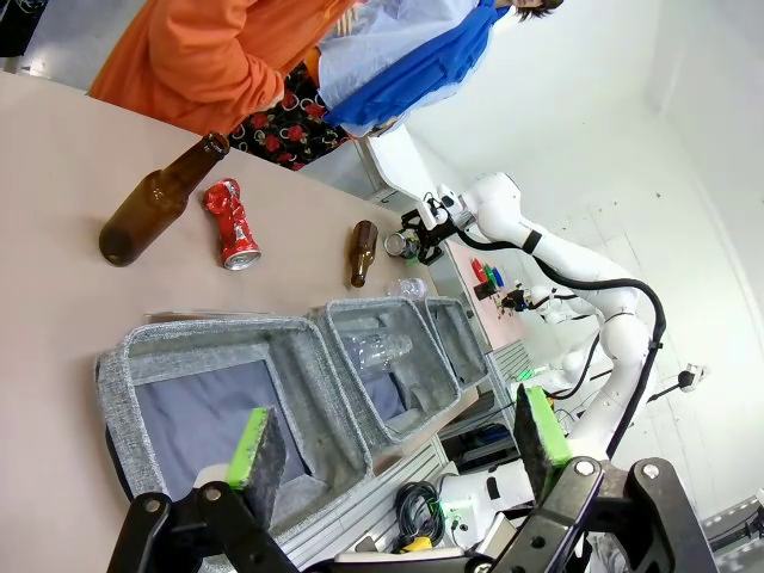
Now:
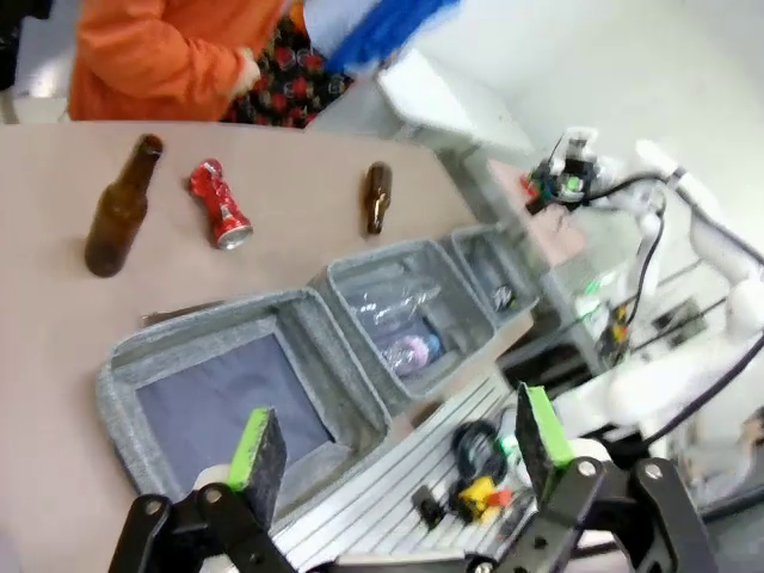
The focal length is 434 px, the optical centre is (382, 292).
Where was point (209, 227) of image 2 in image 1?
[216, 245]
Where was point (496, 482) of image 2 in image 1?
[434, 542]
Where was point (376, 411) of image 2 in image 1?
[357, 449]
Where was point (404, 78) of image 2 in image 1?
[389, 147]
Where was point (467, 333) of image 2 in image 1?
[430, 394]
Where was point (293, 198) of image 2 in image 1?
[290, 236]
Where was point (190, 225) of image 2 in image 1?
[199, 238]
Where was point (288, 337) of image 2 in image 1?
[277, 366]
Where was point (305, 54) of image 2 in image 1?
[308, 103]
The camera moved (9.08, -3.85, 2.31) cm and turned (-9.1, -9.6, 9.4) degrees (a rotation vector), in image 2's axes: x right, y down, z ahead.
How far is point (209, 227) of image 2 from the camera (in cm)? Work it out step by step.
Match in image 1: (216, 245)
Lens distortion: too large to triangulate
Depth ~ 56.3 cm
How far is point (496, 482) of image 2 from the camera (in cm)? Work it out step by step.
Match in image 1: (434, 542)
Lens distortion: too large to triangulate
Depth ~ 87.4 cm
